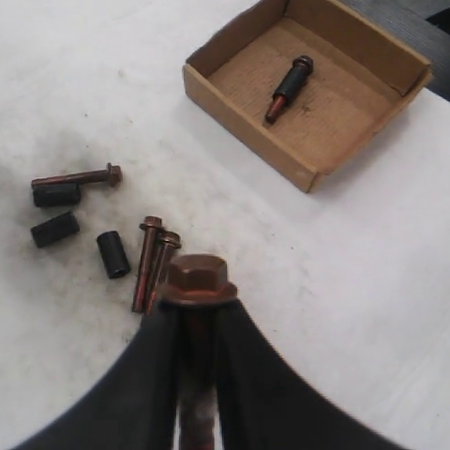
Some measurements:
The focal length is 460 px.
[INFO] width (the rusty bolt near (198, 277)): 0.015 meters
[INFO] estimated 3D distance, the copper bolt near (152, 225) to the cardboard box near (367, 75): 0.255 meters
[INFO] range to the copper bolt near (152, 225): 0.361 meters
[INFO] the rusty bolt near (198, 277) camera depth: 0.110 meters
